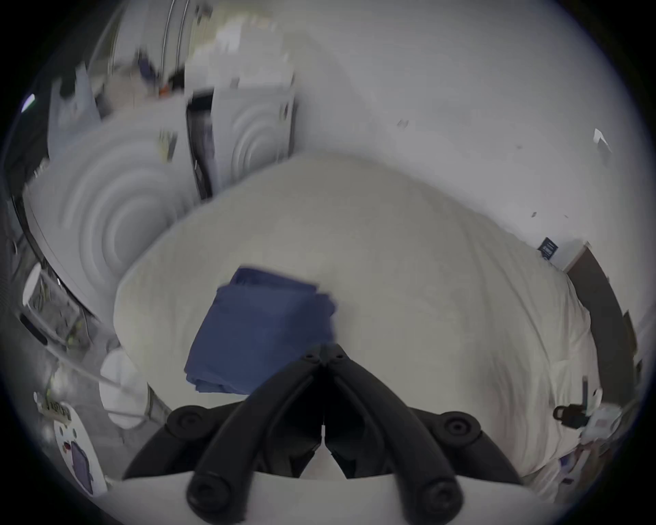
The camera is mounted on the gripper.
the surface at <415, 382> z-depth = 26.3cm
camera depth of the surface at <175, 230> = 41.4cm
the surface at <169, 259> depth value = 35.4cm
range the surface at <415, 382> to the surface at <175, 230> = 64.9cm
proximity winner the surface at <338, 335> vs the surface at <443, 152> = the surface at <338, 335>
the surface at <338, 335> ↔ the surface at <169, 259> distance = 41.2cm
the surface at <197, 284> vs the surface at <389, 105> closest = the surface at <197, 284>
